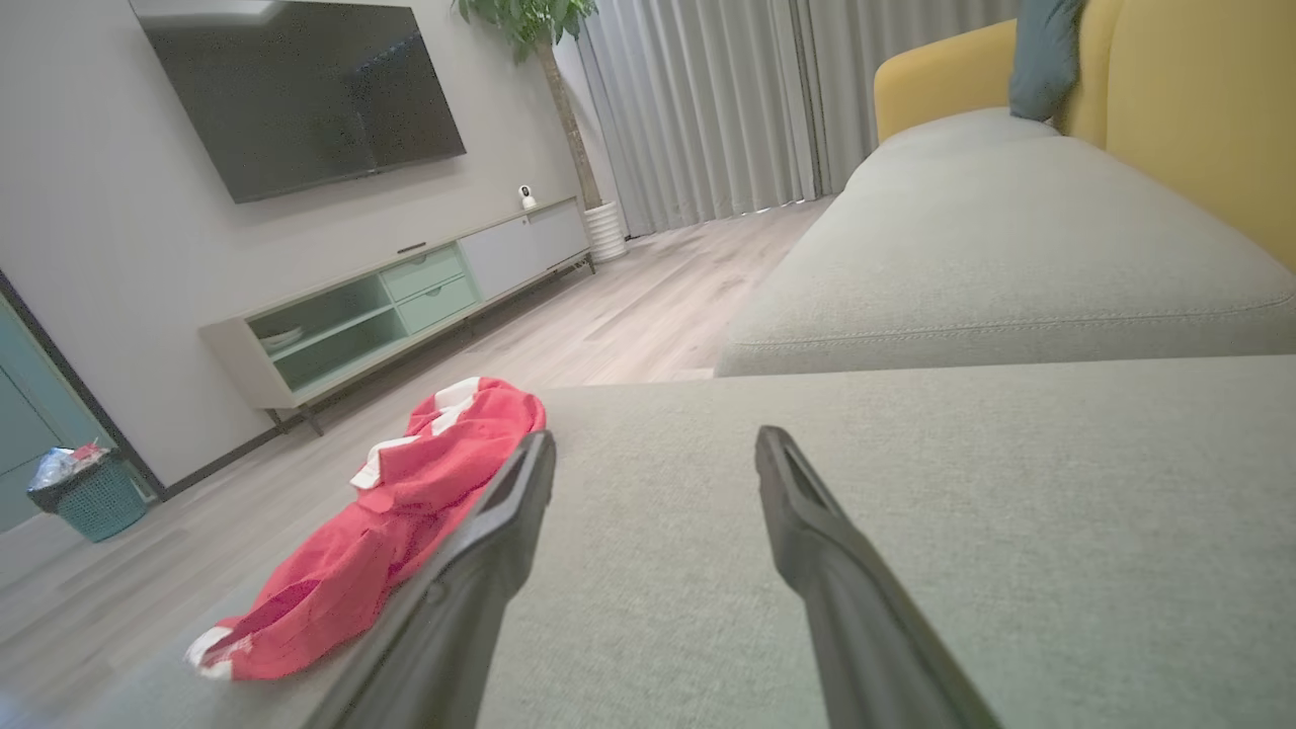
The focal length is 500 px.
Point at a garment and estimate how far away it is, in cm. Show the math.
Position in the image: (425, 474)
Edge pixels: (241, 678), (511, 386)
Size in the image = √((511 - 241)² + (678 - 386)²) = 398 px
Physical size ≈ 25.8 cm
Distance from the camera = focal length × physical size / size in the image = 500 × 25.8 / 398 = 32.4 cm
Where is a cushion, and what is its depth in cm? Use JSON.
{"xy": [1000, 254], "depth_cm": 52.9}
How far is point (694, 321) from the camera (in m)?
1.81
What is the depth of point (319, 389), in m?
1.87
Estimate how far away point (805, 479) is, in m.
0.09
